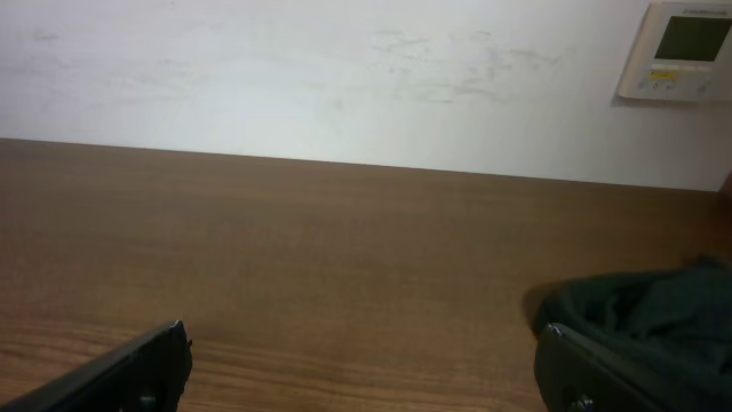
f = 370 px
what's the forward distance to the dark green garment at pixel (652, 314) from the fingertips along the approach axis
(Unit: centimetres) ~16.0 cm
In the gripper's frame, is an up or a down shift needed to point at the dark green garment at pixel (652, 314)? down
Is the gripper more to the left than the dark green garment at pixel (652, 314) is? yes
